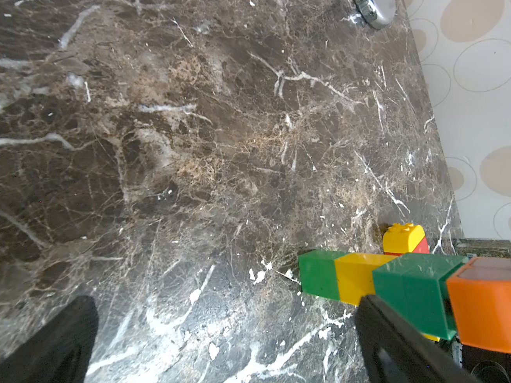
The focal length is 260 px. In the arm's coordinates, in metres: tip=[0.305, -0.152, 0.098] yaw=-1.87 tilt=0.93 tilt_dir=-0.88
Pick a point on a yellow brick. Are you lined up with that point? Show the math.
Yellow brick: pixel (404, 237)
Where the gripper would land if lowered vertically: (142, 280)
Gap right in the image ~ 0.331 m
Gap up in the image ~ 0.024 m
Image right, in the arm's axes = (cos(yaw), sin(yaw)) = (cos(-1.87), sin(-1.87)) = (-0.295, -0.956)
Image up, in the arm's axes = (-sin(yaw), cos(yaw)) = (0.956, -0.295)
Move = gap right * image right + gap up * image up = 0.331 * (-0.295, -0.956) + 0.024 * (0.956, -0.295) = (-0.075, -0.324) m
Goal = tip + move = (0.305, -0.152) + (-0.075, -0.324) = (0.230, -0.476) m
Distance to move = sqrt((-0.075)**2 + (-0.324)**2) = 0.333 m
Lined up (within 0.02 m)? 0.333 >= 0.02, so no
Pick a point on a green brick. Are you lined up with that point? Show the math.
Green brick: pixel (318, 274)
Where the gripper would land if lowered vertically: (142, 280)
Gap right in the image ~ 0.153 m
Gap up in the image ~ -0.006 m (measured parallel to the ground, though from here the point appears above the landing spot)
Image right, in the arm's axes = (cos(yaw), sin(yaw)) = (cos(-1.87), sin(-1.87)) = (-0.295, -0.956)
Image up, in the arm's axes = (-sin(yaw), cos(yaw)) = (0.956, -0.295)
Move = gap right * image right + gap up * image up = 0.153 * (-0.295, -0.956) + (-0.006) * (0.956, -0.295) = (-0.051, -0.144) m
Goal = tip + move = (0.305, -0.152) + (-0.051, -0.144) = (0.254, -0.296) m
Distance to move = sqrt((-0.051)**2 + (-0.144)**2) = 0.153 m
Lined up (within 0.02 m)? 0.153 >= 0.02, so no
